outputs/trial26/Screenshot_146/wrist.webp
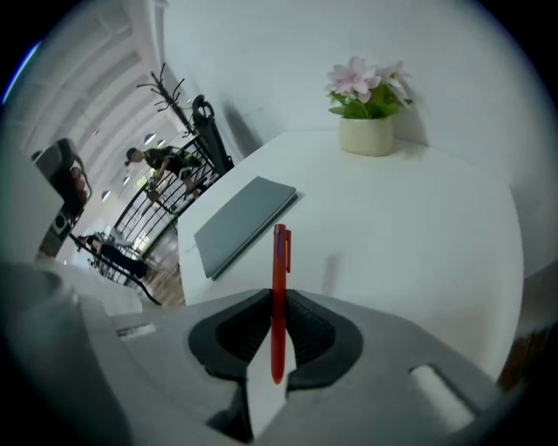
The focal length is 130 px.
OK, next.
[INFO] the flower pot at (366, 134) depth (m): 0.217
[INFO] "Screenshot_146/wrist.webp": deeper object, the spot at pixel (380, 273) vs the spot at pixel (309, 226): spot at pixel (309, 226)
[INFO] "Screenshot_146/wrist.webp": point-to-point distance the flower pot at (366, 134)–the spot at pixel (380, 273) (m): 0.271
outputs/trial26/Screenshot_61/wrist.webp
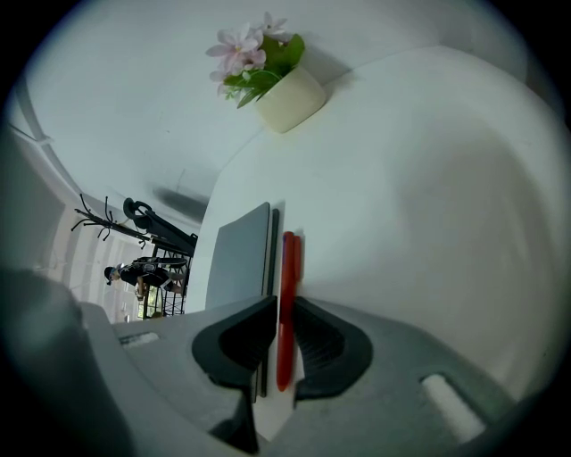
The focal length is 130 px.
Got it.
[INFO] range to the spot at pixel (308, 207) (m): 0.135
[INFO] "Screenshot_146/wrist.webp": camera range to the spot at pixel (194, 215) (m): 0.376
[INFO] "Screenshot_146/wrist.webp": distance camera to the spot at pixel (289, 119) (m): 0.507
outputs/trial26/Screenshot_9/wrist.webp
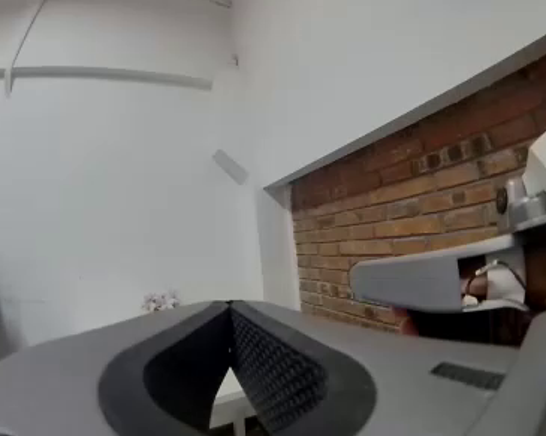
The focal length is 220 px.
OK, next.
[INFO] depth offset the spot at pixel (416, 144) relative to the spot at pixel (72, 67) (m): -0.163
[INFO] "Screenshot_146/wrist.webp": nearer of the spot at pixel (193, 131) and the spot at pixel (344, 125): spot at pixel (344, 125)
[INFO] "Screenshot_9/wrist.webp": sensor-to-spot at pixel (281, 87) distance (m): 1.009
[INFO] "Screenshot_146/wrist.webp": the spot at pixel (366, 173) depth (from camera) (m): 0.219
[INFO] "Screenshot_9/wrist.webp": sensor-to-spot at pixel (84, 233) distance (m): 0.887
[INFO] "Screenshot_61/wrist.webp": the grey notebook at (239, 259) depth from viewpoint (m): 0.161
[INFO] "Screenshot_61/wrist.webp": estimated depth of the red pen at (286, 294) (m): 0.112
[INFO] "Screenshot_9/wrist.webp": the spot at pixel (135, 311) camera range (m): 0.969
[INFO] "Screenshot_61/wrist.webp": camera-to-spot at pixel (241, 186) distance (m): 0.288
